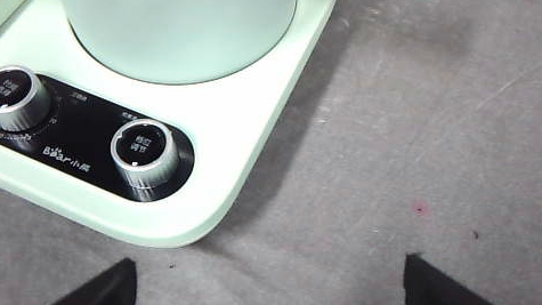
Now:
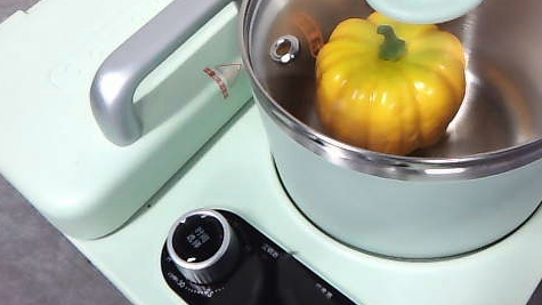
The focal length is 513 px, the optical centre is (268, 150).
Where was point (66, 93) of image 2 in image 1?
out of view
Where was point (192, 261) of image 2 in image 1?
[5, 106]
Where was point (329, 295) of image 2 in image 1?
[134, 118]
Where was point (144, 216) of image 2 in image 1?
out of view
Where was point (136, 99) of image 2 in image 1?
out of view
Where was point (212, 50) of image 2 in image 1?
out of view
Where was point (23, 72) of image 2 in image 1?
out of view
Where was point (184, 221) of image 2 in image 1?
out of view
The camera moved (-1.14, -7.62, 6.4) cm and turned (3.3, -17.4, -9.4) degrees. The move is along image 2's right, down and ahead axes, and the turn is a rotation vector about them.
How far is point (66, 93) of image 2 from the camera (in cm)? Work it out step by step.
Match in image 1: out of view, so can't triangulate
Depth by eye ≈ 30.6 cm
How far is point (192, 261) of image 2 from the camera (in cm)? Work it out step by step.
Match in image 1: (5, 106)
Lens distortion: small
With the camera's turn undone = (5, 106) rotated by (-3.3, 17.4, 9.4) degrees = (187, 112)
Parallax in y = 112 - 261 = -149 px
Pixels from centre = 112 - 150 = -38 px
Depth = (focal length × move down - pixels from centre × move ahead) / parallax = (513 × (-7.62) - (-38) × 6.4) / (-149) = (-3909.06 - (-243.2)) / (-149) = -3665.86 / (-149) = 24.6 cm
